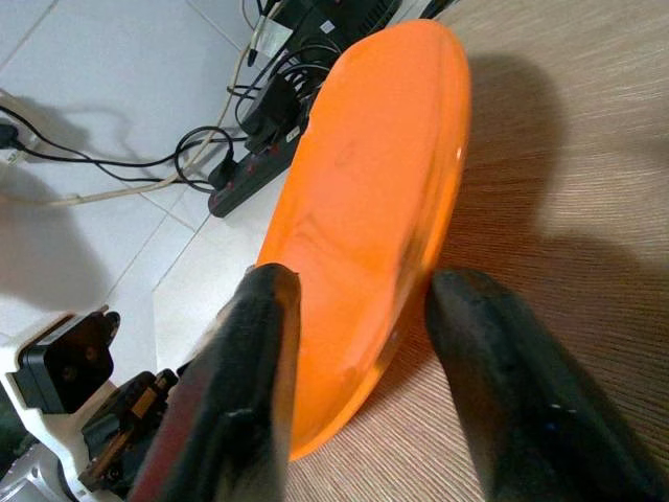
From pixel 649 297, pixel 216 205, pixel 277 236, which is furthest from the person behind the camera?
pixel 216 205

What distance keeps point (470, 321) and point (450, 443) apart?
6.6 centimetres

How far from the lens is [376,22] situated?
522 millimetres

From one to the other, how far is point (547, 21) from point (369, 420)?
0.216 meters

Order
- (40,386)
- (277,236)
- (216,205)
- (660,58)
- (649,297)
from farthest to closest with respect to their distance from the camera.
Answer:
(216,205), (277,236), (40,386), (660,58), (649,297)

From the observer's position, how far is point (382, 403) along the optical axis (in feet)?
0.501

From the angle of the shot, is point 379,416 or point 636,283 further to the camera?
point 379,416

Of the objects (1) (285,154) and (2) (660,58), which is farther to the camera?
(1) (285,154)

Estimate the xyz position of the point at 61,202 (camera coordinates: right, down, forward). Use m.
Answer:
(-0.409, -0.065, 0.623)

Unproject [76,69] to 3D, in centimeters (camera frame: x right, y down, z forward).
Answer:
(-37.3, -25.6, 60.4)

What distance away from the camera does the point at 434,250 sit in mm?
126

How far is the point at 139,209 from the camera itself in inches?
26.33

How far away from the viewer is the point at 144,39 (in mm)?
629

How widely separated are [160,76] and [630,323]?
699mm

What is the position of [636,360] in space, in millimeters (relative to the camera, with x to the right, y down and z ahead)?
(71, 27, 97)

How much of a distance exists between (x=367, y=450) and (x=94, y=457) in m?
0.160

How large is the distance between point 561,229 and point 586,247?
12 mm

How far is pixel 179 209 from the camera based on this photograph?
2.265 feet

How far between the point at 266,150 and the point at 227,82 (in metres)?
0.243

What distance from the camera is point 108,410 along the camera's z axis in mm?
222

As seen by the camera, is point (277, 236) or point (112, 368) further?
point (277, 236)

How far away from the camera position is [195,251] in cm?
61.8

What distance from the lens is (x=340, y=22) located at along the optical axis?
0.506 m
